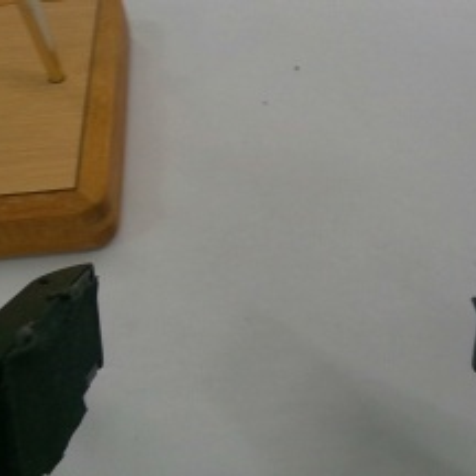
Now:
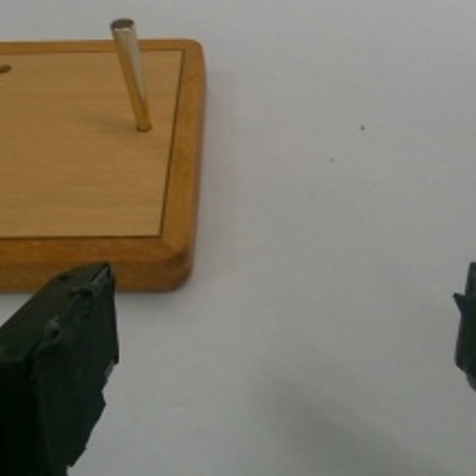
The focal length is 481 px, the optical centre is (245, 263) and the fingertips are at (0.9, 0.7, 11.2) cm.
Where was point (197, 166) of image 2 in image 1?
[120, 113]
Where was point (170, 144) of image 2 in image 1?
[86, 93]
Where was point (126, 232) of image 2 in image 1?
[39, 187]
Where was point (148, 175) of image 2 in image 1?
[62, 127]
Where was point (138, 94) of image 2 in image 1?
[46, 45]
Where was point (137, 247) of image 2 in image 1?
[51, 202]
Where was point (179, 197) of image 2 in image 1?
[96, 146]
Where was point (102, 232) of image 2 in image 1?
[12, 189]
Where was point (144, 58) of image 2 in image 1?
[50, 9]
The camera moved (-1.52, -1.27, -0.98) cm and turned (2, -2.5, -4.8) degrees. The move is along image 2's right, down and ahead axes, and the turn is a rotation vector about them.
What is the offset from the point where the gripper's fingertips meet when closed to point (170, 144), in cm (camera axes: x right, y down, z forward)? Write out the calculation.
Same point in image 1: (86, 93)
Lens distortion: small
With the camera's turn undone = (86, 93) rotated by (-2, 2.5, 4.8) degrees = (124, 102)
Shift in x = 124 − 170 = -46 px
Pixels from centre = 124 − 245 = -121 px
Depth = (focal length × move right − pixels from centre × move ahead) / shift = (481 × (-1.52) − (-121) × (-0.98)) / (-46) = (-731.12 − 118.58) / (-46) = -849.7 / (-46) = 18.5 cm
Right of the camera = (x − centre x) × depth / focal length = (170 − 245) × 18.5 / 481 = -2.9 cm
Down from the camera = (y − centre y) × depth / focal length = (144 − 263) × 18.5 / 481 = -4.6 cm
From the fingertips = (right, down, depth) − fingertips = (-2.9, -4.6, 18.5) − (0.9, 0.7, 11.2) = (-3.8, -5.3, 7.3) cm
Between the fingers? no
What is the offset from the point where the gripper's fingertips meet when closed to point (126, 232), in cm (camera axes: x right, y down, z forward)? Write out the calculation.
Same point in image 1: (39, 187)
Lens distortion: small
With the camera's turn undone = (39, 187) rotated by (-2, 2.5, 4.8) degrees = (71, 190)
Shift in x = 71 − 126 = -55 px
Pixels from centre = 71 − 245 = -174 px
Depth = (focal length × move right − pixels from centre × move ahead) / shift = (481 × (-1.52) − (-174) × (-0.98)) / (-55) = (-731.12 − 170.52) / (-55) = -901.64 / (-55) = 16.4 cm
Right of the camera = (x − centre x) × depth / focal length = (126 − 245) × 16.4 / 481 = -4.1 cm
Down from the camera = (y − centre y) × depth / focal length = (232 − 263) × 16.4 / 481 = -1.1 cm
From the fingertips = (right, down, depth) − fingertips = (-4.1, -1.1, 16.4) − (0.9, 0.7, 11.2) = (-5.0, -1.8, 5.2) cm
Between the fingers? no
